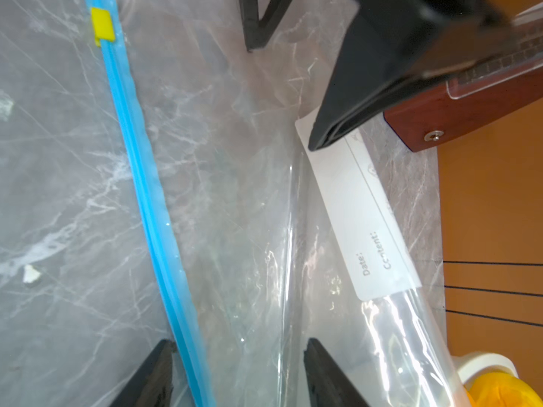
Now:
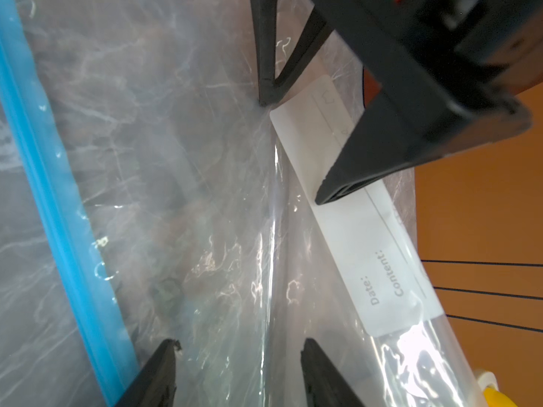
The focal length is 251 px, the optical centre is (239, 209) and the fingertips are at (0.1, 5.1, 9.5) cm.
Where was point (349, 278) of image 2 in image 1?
[346, 254]
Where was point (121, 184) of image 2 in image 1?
[200, 185]
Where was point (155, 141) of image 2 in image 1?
[220, 155]
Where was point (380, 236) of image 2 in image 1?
[373, 218]
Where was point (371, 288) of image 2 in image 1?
[364, 262]
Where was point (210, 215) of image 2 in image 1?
[255, 210]
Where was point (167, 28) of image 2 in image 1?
[226, 75]
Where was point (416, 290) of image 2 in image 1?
[401, 264]
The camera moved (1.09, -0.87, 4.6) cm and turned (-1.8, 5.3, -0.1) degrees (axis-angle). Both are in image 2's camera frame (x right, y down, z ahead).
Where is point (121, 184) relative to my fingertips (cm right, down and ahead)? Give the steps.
In image 1: (200, 185)
Lens distortion: small
Corrected for the turn = (200, 185) rotated by (1.8, -5.3, 0.1) degrees = (176, 176)
Shift in x = 176 - 121 = 55 px
Pixels from centre = 176 - 239 = -63 px
Depth = (focal length * move right - pixels from centre * move ahead) / shift = (251 * 1.09 - (-63) * 4.6) / 55 = (273.59 - (-289.8)) / 55 = 563.39 / 55 = 10.2 cm
Right of the camera = (x - centre x) * depth / focal length = (121 - 239) * 10.2 / 251 = -4.8 cm
Down from the camera = (y - centre y) * depth / focal length = (184 - 209) * 10.2 / 251 = -1.0 cm
Offset = (right, down, depth) - fingertips = (-4.8, -1.0, 10.2) - (0.1, 5.1, 9.5) = (-4.9, -6.1, 0.7) cm
If I closed now, would that point be between the fingertips? no
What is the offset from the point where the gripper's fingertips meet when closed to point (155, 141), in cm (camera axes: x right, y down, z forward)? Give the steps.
In image 1: (220, 155)
Lens distortion: small
Corrected for the turn = (220, 155) rotated by (1.8, -5.3, 0.1) degrees = (196, 146)
Shift in x = 196 - 155 = 41 px
Pixels from centre = 196 - 239 = -43 px
Depth = (focal length * move right - pixels from centre * move ahead) / shift = (251 * 1.09 - (-43) * 4.6) / 41 = (273.59 - (-197.8)) / 41 = 471.39 / 41 = 11.5 cm
Right of the camera: about -3.9 cm
Down from the camera: about -2.9 cm
Offset = (right, down, depth) - fingertips = (-3.9, -2.9, 11.5) - (0.1, 5.1, 9.5) = (-4.0, -8.0, 2.0) cm
If I closed now, would that point be between the fingertips? no
